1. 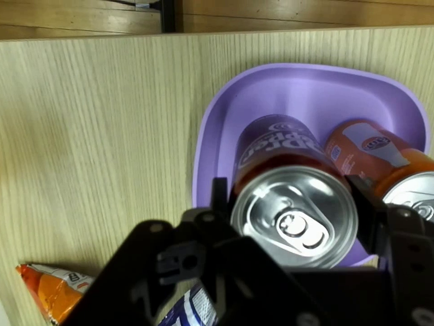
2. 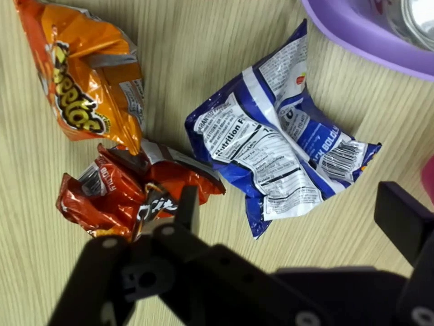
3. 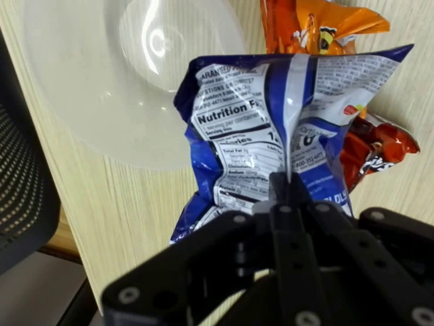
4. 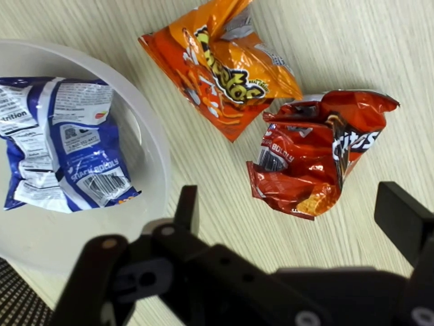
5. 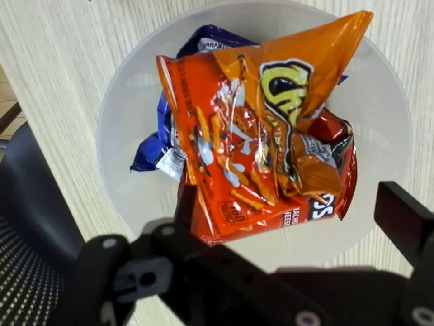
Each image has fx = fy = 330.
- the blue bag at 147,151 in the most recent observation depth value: 10 in
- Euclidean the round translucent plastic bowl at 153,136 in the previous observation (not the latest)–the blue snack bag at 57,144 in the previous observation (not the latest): 4 in
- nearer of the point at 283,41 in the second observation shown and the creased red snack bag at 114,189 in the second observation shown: the point at 283,41 in the second observation shown
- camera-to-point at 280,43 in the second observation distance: 10 in
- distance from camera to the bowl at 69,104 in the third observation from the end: 13 in
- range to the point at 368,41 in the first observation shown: 10 in
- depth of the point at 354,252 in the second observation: 14 in
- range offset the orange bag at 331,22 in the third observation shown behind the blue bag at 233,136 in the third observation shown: 3 in
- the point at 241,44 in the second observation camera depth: 10 in
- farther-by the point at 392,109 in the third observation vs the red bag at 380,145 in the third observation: 2 in
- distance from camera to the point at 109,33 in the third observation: 14 in
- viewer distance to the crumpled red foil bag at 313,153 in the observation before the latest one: 11 in
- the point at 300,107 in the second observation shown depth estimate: 10 in
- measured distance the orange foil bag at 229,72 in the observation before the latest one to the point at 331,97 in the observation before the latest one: 3 in
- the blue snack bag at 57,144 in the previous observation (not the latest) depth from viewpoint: 11 in
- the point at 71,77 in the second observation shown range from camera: 9 in
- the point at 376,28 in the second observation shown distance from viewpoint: 9 in
